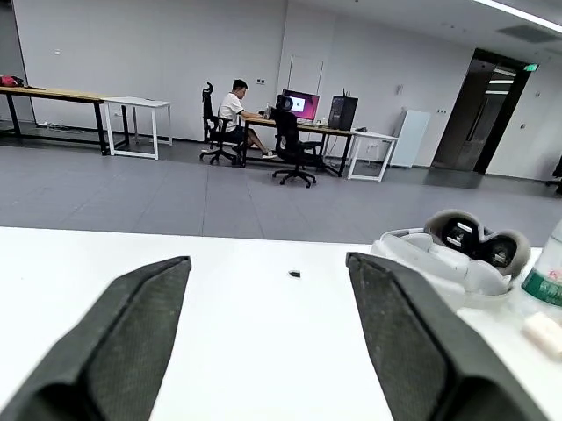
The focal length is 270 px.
distance from camera to pixel [434, 295] in cm? Digits only.
6.5
Depth estimate for the bottle @ [549, 271], please. In cm, please. Digits only.
36.5
Could you check which is nearer to the camera, pixel [19, 336] or pixel [163, 249]?
pixel [19, 336]
i need the depth for pixel [20, 355]
In cm, please. Digits only.
24.3
Estimate how far from the lens pixel [407, 244] is. In cm, please. Digits only.
40.2
How much distance separates the camera from pixel [12, 316] in cm? Digits only.
28.2
Guess how far pixel [549, 240] is from the lens. In cm, please. Digits only.
38.3
